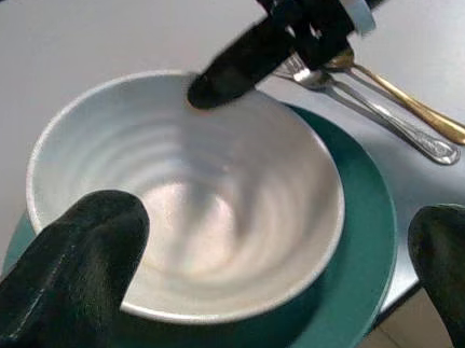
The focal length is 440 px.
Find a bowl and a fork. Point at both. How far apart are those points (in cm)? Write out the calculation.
Bowl: at (236, 181), depth ≈ 27.9 cm
Fork: at (440, 150), depth ≈ 29.5 cm
Offset across the image ≈ 13.9 cm
Depth offset = 29.5 - 27.9 = 1.6 cm
Distance = sqrt(offset across the image^2 + depth offset^2) = sqrt(13.9^2 + 1.6^2) = 14.0 cm
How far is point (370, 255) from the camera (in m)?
0.223
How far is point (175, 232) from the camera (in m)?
0.268
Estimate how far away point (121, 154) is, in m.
0.265
